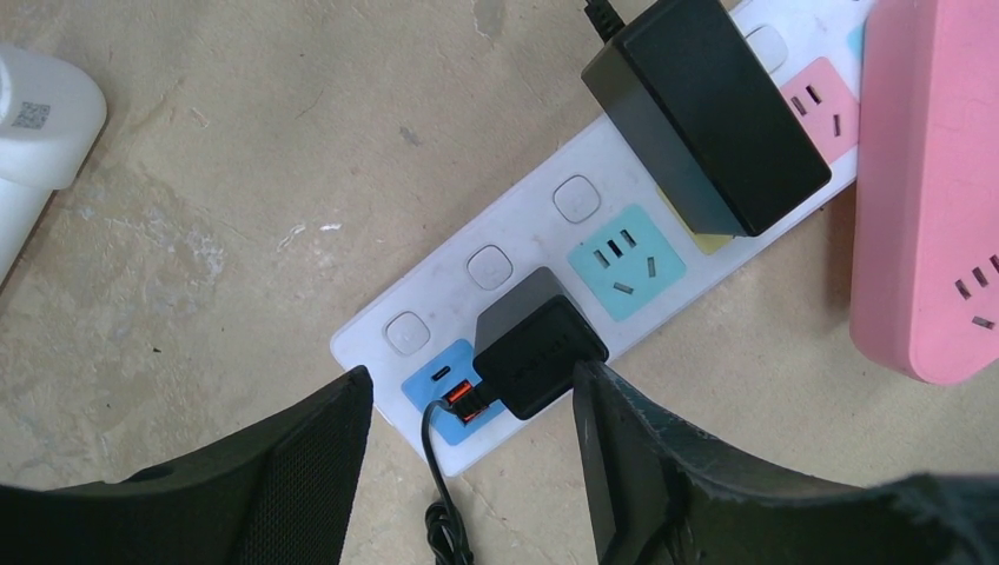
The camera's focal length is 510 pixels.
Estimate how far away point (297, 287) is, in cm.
23.0
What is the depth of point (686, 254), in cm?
19.3
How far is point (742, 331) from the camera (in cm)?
22.6
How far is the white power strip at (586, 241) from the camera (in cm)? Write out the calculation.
Real span: about 7.7 cm
Edges: (534, 171), (653, 330)
Span in the image = sqrt((653 - 534)^2 + (330 - 171)^2) = 199 px
Distance = focal length * real span / span in the image = 510 * 7.7 / 199 = 19.7 cm
